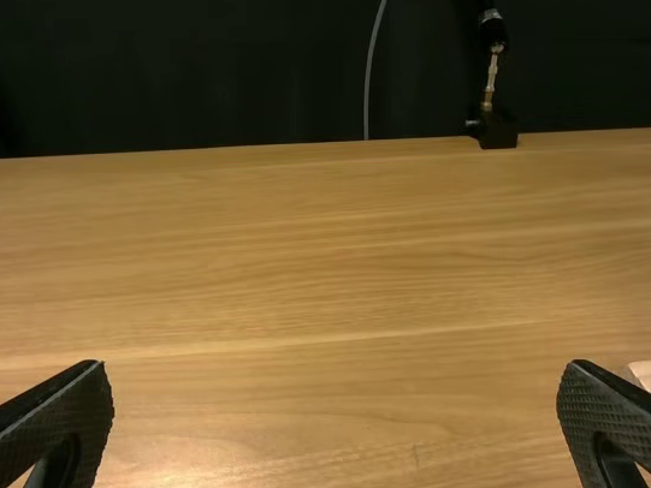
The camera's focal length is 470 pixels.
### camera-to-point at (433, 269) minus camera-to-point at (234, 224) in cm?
Roughly -6.5 cm.

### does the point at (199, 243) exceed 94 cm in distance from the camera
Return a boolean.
False

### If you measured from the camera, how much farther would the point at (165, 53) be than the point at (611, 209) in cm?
Roughly 16.4 cm.

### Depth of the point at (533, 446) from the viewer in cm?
Roughly 24.7 cm.

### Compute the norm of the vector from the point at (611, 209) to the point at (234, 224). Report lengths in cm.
Roughly 36.5 cm.

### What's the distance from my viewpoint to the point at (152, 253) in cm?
Roughly 40.4 cm.

